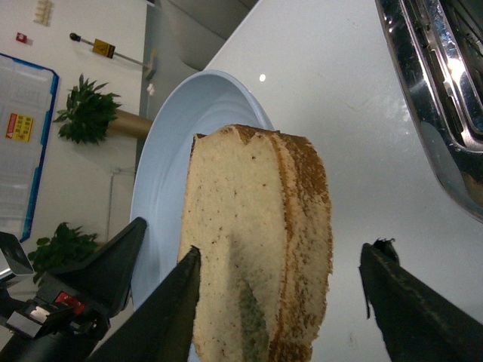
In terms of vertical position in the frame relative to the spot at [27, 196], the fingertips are further down.
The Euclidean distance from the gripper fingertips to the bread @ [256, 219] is 1 cm.
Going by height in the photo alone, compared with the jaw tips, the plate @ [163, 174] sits higher.
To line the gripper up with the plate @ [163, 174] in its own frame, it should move 8 cm left and 6 cm down.
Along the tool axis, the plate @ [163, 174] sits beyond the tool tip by 16 cm.
